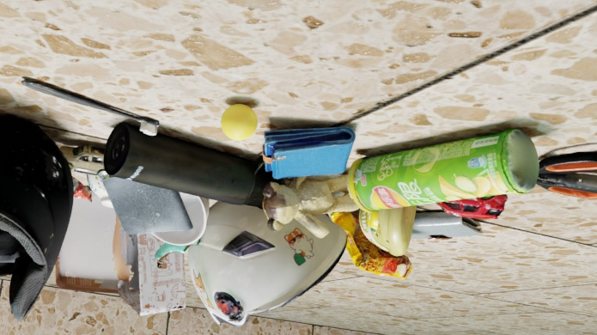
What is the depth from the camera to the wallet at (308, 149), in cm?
95.3
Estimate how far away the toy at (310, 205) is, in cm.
105.4
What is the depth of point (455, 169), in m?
0.881
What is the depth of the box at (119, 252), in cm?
129.6
